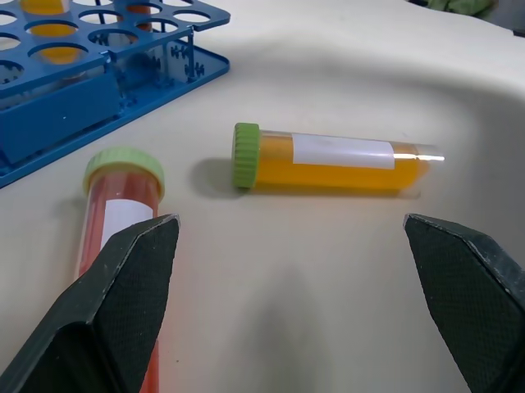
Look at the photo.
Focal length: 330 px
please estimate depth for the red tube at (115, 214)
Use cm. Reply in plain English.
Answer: The camera is separated from the red tube at (115, 214) by 12.3 cm.
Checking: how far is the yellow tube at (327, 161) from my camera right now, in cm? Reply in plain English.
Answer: From the lens, the yellow tube at (327, 161) is about 16.8 cm away.
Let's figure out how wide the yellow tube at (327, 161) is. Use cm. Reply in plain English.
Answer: The yellow tube at (327, 161) measures 2.8 cm across.
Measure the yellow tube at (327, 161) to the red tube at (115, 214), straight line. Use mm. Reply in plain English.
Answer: The distance separating the yellow tube at (327, 161) and the red tube at (115, 214) is roughly 103 mm.
